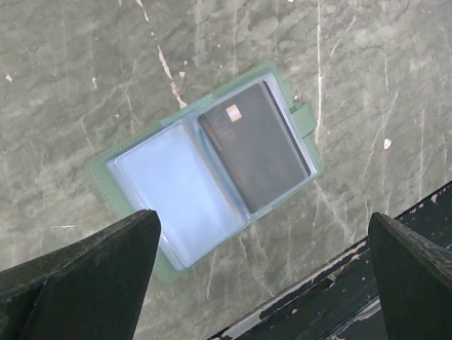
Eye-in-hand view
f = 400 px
the black VIP credit card at [251, 138] length - 9 centimetres.
required jaw opening for the black VIP credit card at [251, 138] - 6 centimetres.
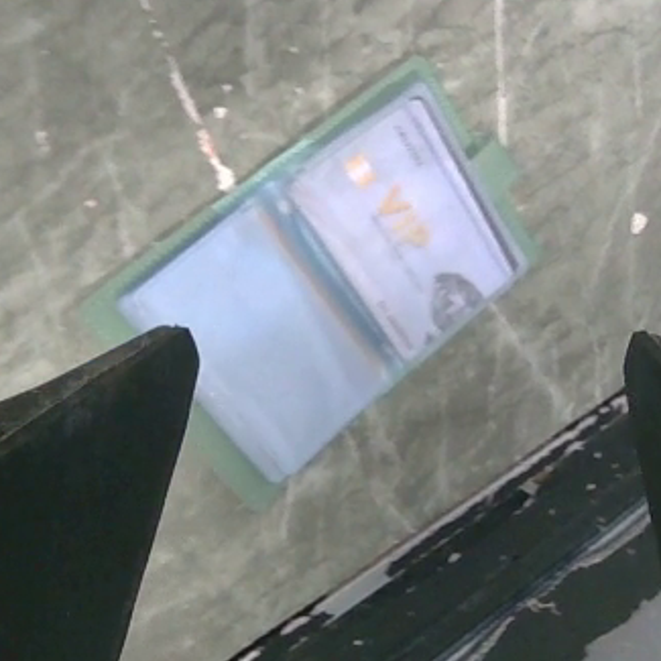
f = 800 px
the pale VIP card at [385, 196] length - 9 centimetres.
required jaw opening for the pale VIP card at [385, 196] - 6 centimetres.
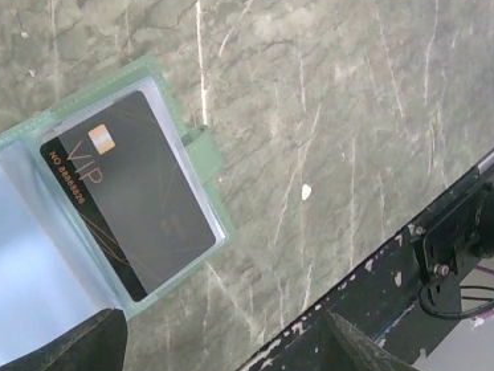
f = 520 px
the black VIP card at [117, 170] length - 8 centimetres.
required jaw opening for the black VIP card at [117, 170] - 5 centimetres.
